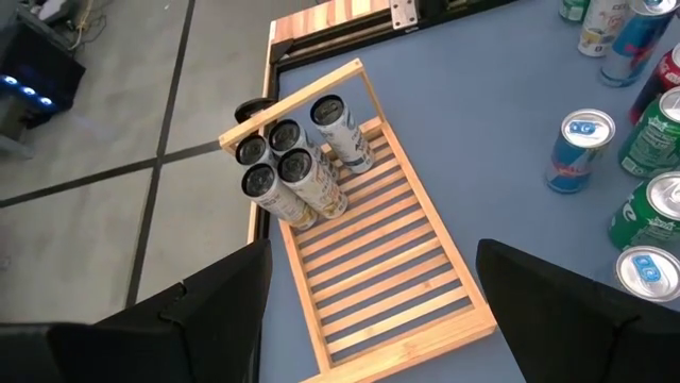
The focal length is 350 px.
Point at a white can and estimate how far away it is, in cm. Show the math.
Pixel: (262, 186)
Edge pixels: (267, 210), (288, 188)
Size in the image = √((288 - 267)² + (210 - 188)²) = 30 px
Physical size ≈ 4.6 cm
Depth = focal length × physical size / size in the image = 350 × 4.6 / 30 = 53.7 cm
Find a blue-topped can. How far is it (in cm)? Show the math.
Pixel: (617, 67)
Edge pixels: (620, 30), (654, 48)
Size in the image = √((654 - 620)² + (48 - 30)²) = 38 px
Physical size ≈ 5.1 cm
Depth = focal length × physical size / size in the image = 350 × 5.1 / 38 = 47.0 cm
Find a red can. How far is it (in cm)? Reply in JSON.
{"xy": [664, 78], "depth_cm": 41.3}
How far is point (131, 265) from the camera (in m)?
1.943
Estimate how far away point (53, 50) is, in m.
2.927
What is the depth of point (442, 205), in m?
0.554
